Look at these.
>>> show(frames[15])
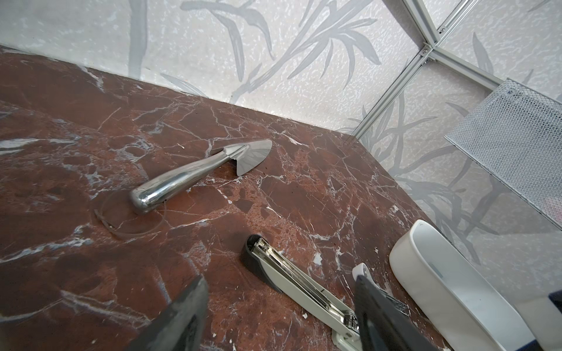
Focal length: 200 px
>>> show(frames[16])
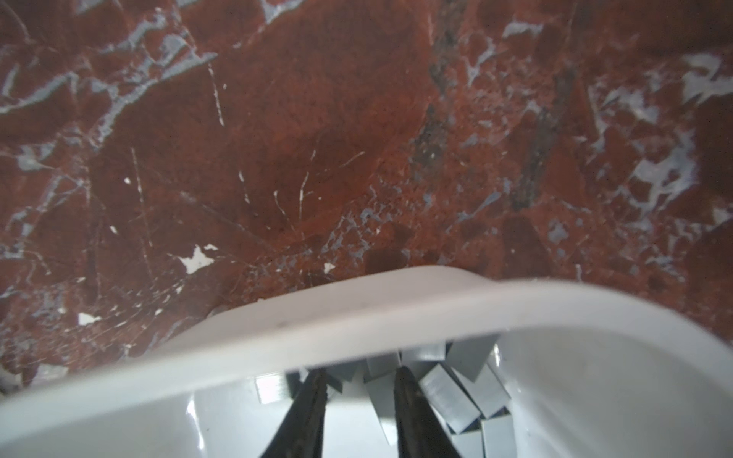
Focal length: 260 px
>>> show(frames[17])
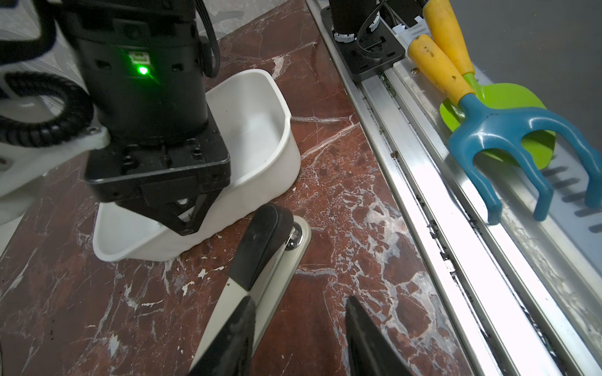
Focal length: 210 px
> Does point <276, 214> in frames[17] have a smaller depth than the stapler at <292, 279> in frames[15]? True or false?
true
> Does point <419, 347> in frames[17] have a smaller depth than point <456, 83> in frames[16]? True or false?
false
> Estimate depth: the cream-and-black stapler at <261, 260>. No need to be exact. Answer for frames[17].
roughly 16 centimeters
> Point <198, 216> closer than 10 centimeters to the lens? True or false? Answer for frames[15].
false
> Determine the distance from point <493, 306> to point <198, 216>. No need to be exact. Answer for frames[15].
roughly 55 centimeters
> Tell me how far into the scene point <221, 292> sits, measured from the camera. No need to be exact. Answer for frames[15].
roughly 20 centimeters
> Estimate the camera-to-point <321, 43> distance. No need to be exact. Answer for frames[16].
roughly 9 centimeters
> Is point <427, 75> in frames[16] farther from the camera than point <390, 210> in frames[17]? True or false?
false
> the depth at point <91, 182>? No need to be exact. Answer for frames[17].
roughly 10 centimeters
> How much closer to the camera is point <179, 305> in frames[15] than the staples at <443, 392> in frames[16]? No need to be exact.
3 centimeters
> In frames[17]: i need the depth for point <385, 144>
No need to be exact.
roughly 23 centimeters
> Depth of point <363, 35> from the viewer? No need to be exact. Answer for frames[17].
roughly 30 centimeters
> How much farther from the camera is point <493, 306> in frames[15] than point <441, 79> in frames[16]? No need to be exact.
27 centimeters
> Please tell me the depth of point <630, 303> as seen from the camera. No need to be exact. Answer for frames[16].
roughly 4 centimeters
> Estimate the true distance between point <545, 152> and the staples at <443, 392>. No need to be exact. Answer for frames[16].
roughly 10 centimeters
